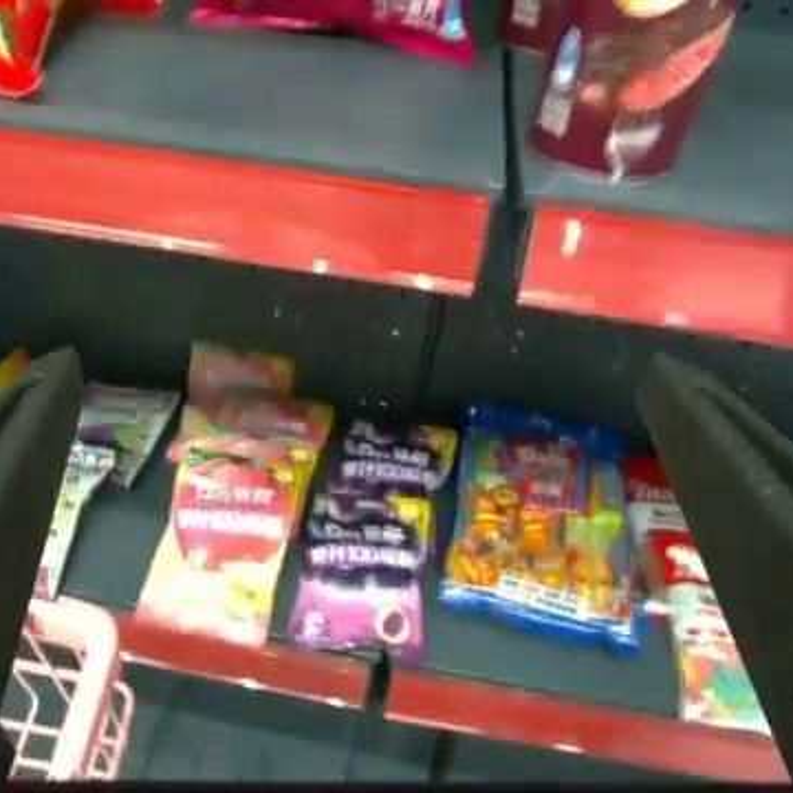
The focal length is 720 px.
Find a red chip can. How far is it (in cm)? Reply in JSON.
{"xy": [633, 53], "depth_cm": 26.7}
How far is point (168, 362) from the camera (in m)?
0.794
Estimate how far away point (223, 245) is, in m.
0.306
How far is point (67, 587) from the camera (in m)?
0.611
